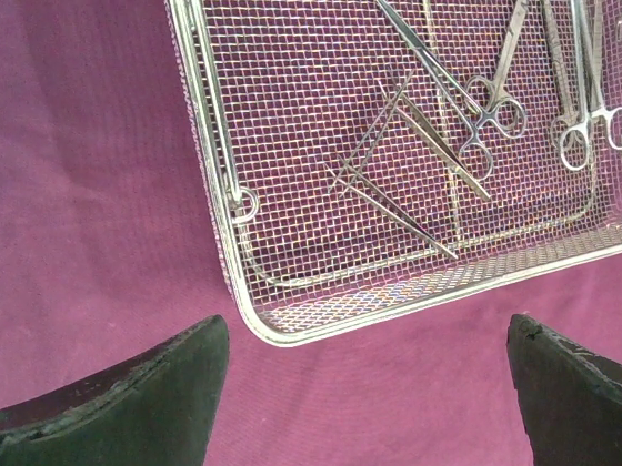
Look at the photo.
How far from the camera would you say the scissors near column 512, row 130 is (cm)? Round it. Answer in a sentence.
It's 37 centimeters away.
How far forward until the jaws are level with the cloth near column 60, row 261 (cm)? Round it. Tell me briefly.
8 centimeters.
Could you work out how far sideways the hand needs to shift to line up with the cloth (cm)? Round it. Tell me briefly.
16 centimeters to the left, approximately.
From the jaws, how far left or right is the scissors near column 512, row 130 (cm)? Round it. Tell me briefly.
11 centimeters to the right, approximately.
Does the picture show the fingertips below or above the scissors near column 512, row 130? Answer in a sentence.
In the picture, the fingertips are below the scissors near column 512, row 130.
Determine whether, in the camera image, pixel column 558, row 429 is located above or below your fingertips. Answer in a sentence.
In the camera image, pixel column 558, row 429 is below the fingertips.
